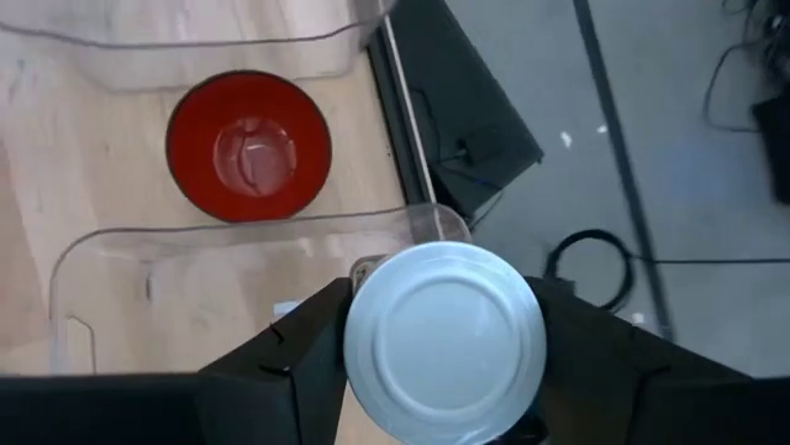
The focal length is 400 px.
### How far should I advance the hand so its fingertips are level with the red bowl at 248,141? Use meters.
0.225 m

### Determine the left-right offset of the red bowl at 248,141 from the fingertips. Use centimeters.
left 13.0 cm

